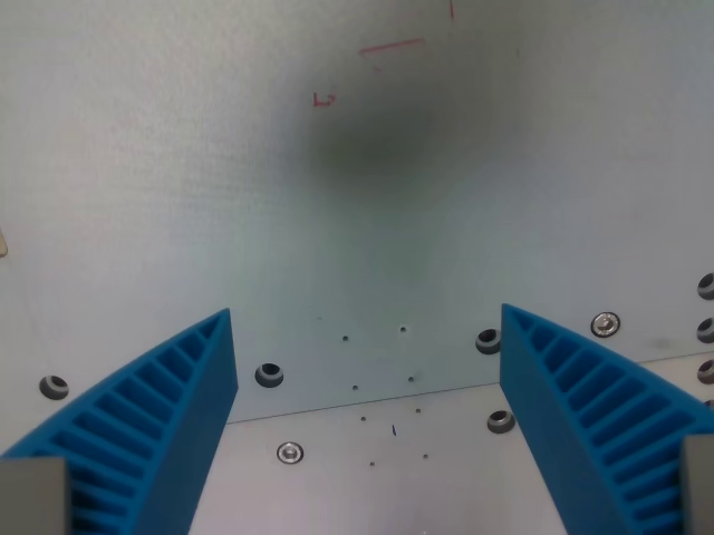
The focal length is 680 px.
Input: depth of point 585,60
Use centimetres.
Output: Around 35.6 centimetres
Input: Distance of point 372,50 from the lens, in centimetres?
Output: Around 35.2 centimetres
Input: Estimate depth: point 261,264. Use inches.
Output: Around 15.9 inches
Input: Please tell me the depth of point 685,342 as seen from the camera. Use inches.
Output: Around 17.0 inches
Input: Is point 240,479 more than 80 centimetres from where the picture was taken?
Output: Nope
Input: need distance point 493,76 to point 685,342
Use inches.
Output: Around 8.4 inches
